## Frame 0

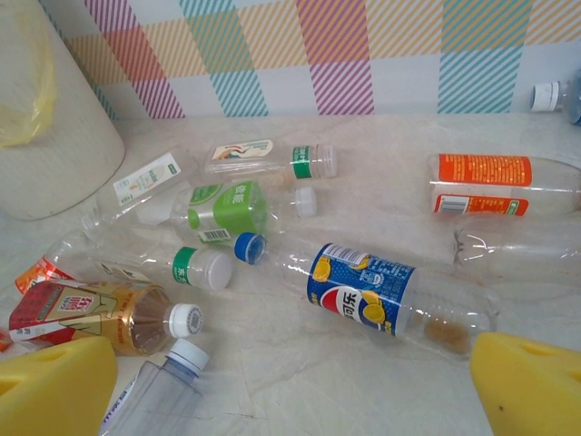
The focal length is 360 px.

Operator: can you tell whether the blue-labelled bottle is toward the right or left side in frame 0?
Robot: Right.
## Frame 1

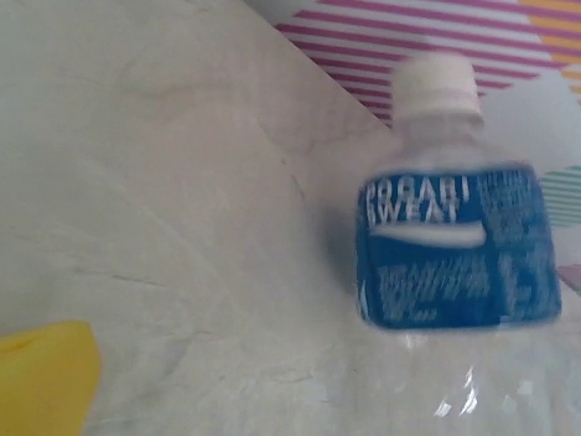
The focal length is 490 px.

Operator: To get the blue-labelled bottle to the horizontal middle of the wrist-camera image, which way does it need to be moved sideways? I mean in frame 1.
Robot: Left.
